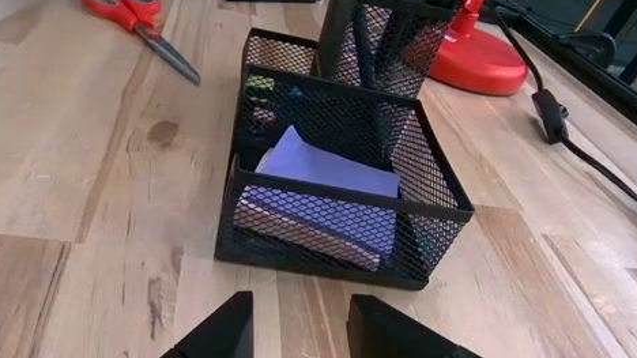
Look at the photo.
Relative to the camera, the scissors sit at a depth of 383 mm.
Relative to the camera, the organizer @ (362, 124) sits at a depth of 271 mm.
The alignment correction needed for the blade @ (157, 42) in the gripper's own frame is 100 mm left and 76 mm up.
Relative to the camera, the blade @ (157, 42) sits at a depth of 366 mm.
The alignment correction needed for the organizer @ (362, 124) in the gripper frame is 49 mm right and 23 mm up.
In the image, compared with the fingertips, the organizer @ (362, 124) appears higher.
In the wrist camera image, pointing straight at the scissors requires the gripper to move up.
